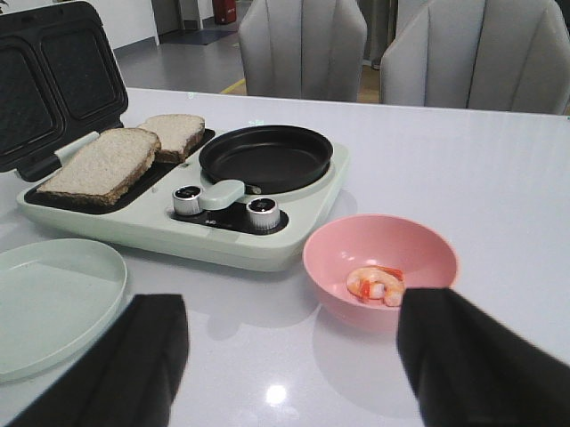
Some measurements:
Between the point at 51,268 and the point at 550,76, which is nearer the lens?
The point at 51,268 is in front.
Is distance camera to the point at 533,53 smaller than 70 in?
yes
Measure the straight-line distance from the point at 83,386 to the point at 549,39.
Approximately 50.8 in.
Looking at this photo, what's the depth of the point at 513,108?
The point at 513,108 sits about 46.4 in away.
need distance the point at 337,231 to the point at 513,108
Just about 38.5 in.
camera distance: the point at 337,231 less than the point at 83,386?
no
How far does the camera sit from the point at 549,39?
The point at 549,39 sits about 42.5 in away.
